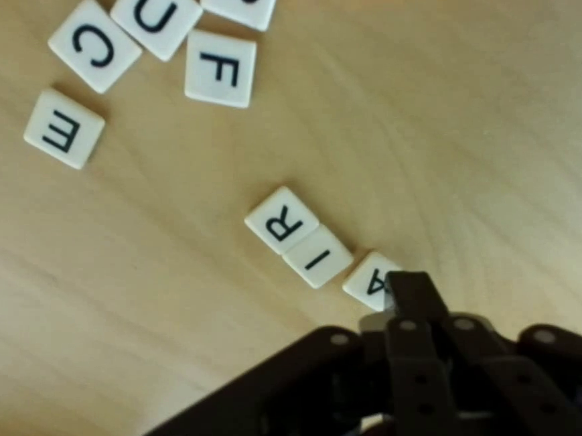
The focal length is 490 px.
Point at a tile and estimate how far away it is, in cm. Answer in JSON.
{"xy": [369, 281], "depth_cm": 17.9}
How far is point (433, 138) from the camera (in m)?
0.157
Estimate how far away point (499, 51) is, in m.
0.144
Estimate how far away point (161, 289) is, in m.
0.181
